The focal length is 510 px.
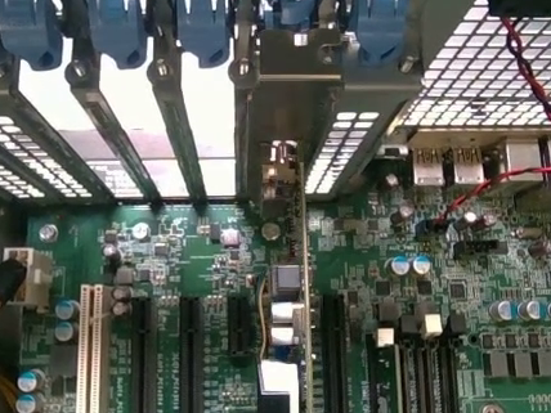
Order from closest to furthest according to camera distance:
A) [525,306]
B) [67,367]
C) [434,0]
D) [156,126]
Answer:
[434,0]
[156,126]
[67,367]
[525,306]

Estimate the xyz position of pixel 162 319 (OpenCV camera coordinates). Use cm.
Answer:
(-4.9, 4.9, 21.6)

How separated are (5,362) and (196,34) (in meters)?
0.164

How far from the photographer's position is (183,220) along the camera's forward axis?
0.228m

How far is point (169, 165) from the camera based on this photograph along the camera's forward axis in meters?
0.185

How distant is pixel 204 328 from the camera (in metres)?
0.216

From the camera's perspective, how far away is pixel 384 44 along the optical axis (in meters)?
0.122

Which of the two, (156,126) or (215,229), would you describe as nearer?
(156,126)

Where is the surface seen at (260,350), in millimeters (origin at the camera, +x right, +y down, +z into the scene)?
(-6, 62, 215)

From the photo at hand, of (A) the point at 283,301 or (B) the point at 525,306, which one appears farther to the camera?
(B) the point at 525,306

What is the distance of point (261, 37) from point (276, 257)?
0.122 metres

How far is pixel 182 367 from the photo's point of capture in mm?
211

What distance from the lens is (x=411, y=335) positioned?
0.208 metres

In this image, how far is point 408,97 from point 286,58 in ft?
0.112

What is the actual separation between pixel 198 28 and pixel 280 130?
0.048m

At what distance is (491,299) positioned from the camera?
0.751 feet

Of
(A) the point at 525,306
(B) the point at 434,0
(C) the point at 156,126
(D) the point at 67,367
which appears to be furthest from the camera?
(A) the point at 525,306

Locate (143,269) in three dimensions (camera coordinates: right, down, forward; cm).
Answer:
(-5.9, 2.8, 22.1)

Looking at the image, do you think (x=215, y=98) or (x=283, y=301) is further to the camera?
(x=283, y=301)

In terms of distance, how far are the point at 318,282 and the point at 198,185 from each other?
68mm

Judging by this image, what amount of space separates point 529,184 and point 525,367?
3.09 inches

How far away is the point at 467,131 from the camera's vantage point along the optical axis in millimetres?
212

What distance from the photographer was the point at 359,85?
130 mm
